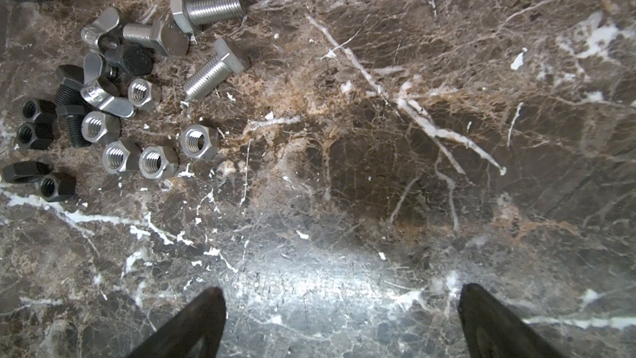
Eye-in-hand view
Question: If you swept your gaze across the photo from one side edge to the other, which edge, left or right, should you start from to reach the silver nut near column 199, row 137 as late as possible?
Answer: right

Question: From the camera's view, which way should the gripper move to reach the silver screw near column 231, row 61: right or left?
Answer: left

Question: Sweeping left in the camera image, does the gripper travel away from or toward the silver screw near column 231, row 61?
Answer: toward

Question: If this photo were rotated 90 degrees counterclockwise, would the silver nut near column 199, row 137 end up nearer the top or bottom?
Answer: bottom

